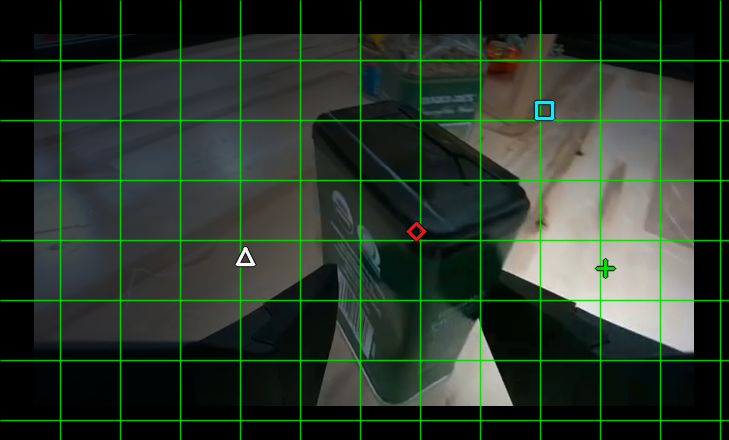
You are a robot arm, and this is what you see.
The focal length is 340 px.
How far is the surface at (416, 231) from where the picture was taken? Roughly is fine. 64 millimetres
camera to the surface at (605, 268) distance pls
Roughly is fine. 165 millimetres
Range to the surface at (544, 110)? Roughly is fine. 318 millimetres
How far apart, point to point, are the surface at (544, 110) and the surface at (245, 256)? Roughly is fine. 304 millimetres
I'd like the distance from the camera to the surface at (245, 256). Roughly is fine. 159 millimetres
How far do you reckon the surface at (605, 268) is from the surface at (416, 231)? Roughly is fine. 151 millimetres
